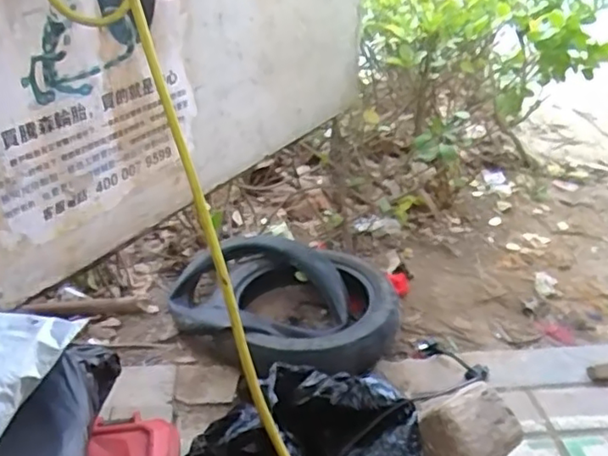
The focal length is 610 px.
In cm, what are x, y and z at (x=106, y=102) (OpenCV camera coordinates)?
(-23.2, -14.7, 70.7)

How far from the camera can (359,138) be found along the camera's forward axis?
1.61 metres

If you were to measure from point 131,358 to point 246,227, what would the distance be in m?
0.47

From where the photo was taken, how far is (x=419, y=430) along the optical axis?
84.5cm

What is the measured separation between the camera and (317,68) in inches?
44.14

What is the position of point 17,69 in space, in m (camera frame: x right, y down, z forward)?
(-0.285, -0.157, 0.595)

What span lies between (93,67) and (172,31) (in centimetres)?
13.3

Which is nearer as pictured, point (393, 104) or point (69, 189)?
point (69, 189)

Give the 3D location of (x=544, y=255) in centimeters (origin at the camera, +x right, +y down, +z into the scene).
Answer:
(55.0, 6.3, 142.5)

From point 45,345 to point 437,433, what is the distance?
529 mm

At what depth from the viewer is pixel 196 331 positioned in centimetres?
113.9

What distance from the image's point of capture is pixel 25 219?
65.9cm

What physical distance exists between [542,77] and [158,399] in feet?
3.36

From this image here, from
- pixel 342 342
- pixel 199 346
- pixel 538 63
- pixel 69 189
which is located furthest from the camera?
pixel 538 63

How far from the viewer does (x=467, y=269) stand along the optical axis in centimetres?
137.0

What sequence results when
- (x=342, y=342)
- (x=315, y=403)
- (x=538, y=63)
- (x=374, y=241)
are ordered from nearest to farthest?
1. (x=315, y=403)
2. (x=342, y=342)
3. (x=538, y=63)
4. (x=374, y=241)

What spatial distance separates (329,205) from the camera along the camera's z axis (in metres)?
1.53

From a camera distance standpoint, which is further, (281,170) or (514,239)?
(281,170)

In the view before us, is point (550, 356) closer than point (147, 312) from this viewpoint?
Yes

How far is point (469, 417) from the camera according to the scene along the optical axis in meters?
0.84

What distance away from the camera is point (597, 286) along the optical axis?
1.33 m

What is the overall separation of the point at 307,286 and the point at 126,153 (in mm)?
644

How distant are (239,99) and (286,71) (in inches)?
5.43
